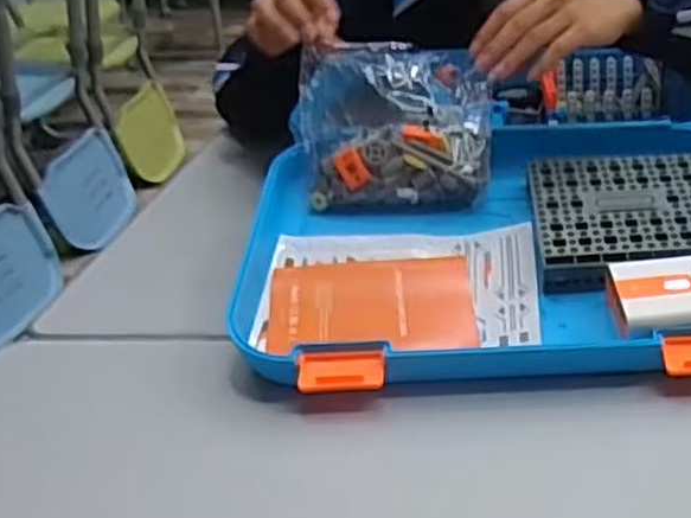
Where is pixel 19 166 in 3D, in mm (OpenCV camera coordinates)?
(-631, -183, 1915)

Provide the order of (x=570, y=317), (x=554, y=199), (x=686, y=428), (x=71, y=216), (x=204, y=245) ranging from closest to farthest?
(x=686, y=428) < (x=570, y=317) < (x=554, y=199) < (x=204, y=245) < (x=71, y=216)

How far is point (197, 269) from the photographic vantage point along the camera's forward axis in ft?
2.585

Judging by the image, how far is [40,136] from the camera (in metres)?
2.620

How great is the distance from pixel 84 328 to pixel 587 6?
0.477m

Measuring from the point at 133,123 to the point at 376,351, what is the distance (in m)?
1.904

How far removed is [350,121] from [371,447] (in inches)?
12.06

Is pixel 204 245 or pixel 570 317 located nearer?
pixel 570 317

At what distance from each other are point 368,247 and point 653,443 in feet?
0.966

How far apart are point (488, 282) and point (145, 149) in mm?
1889

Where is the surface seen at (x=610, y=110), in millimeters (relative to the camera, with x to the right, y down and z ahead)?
(274, -154, 861)

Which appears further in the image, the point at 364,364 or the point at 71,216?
the point at 71,216

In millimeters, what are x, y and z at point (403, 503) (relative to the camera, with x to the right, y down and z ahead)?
(39, 157, 554)

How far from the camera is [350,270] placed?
0.672 meters

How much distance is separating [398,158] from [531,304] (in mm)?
174

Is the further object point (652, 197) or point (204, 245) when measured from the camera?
point (204, 245)

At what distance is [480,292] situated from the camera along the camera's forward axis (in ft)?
2.123

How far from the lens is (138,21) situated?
238.5 centimetres

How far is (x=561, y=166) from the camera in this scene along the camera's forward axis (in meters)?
0.713

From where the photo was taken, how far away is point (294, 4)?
0.765 meters

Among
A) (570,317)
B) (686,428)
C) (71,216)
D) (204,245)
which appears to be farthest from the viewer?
(71,216)

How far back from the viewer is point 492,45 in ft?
2.310

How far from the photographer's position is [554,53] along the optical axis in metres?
0.706
